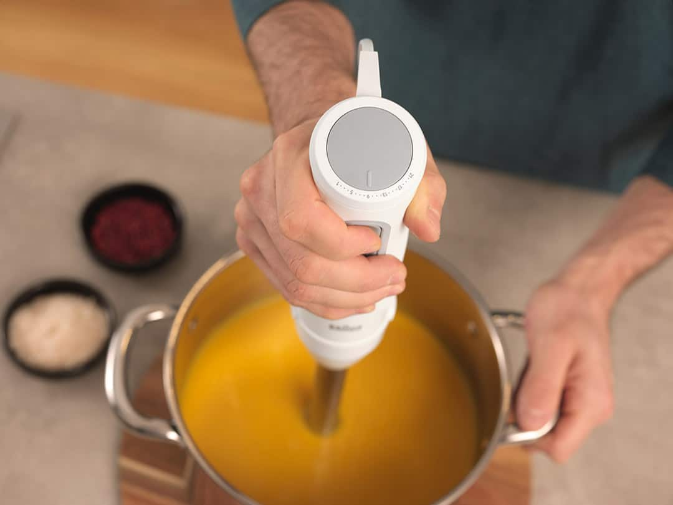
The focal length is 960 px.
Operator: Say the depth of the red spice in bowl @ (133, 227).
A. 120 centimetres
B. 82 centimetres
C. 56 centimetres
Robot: B. 82 centimetres
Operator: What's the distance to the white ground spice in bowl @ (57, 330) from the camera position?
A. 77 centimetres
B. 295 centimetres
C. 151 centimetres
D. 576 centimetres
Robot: A. 77 centimetres
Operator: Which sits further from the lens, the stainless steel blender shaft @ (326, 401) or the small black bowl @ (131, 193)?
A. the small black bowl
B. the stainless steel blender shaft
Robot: A. the small black bowl
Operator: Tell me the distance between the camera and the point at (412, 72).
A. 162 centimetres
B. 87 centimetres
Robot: B. 87 centimetres
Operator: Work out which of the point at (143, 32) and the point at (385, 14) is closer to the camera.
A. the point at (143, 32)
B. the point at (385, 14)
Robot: B. the point at (385, 14)
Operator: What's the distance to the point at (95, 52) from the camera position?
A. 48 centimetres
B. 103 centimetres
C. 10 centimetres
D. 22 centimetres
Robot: B. 103 centimetres
